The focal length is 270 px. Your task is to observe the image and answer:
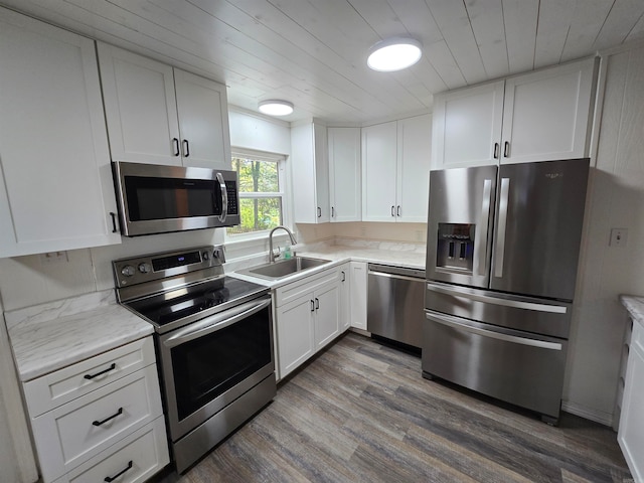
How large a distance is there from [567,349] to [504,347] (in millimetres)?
346

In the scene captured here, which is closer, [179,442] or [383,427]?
[179,442]

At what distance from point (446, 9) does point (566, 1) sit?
513 millimetres

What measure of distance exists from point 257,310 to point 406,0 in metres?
1.87

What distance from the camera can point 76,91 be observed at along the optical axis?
54.1 inches

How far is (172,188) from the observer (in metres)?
1.72

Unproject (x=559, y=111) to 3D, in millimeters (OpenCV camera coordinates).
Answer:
(1578, -864, 1796)

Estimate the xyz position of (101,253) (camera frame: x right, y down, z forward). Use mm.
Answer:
(-1377, 72, 1688)

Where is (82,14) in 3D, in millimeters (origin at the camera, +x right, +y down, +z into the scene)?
(-1094, -1034, 1234)

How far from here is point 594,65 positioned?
168 cm

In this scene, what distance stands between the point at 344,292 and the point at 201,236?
5.02 feet

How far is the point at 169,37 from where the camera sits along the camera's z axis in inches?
56.4

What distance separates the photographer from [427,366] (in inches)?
91.1

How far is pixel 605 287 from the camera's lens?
1.79m

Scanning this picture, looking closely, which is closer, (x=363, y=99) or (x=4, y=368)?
(x=4, y=368)

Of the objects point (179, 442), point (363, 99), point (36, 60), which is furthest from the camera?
point (363, 99)

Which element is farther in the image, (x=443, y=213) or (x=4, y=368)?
(x=443, y=213)

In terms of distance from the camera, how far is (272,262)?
2730 millimetres

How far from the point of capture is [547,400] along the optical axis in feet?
6.02

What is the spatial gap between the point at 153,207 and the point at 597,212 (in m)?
2.82

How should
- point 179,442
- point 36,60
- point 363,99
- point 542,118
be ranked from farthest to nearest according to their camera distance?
1. point 363,99
2. point 542,118
3. point 179,442
4. point 36,60

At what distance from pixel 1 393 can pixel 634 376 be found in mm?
3296

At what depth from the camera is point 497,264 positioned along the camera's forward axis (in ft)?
6.21
